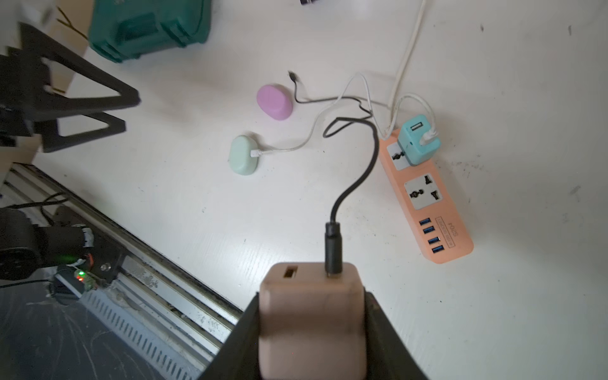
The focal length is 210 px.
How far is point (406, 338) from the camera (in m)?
0.264
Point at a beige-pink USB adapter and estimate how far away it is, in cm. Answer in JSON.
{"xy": [312, 321], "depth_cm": 7.4}
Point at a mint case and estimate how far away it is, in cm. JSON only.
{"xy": [243, 155], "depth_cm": 34.0}
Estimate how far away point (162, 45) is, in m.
0.421
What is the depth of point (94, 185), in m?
0.431
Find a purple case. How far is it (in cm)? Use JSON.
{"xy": [275, 102], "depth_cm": 33.8}
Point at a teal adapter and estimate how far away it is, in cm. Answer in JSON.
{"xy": [418, 142], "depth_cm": 22.2}
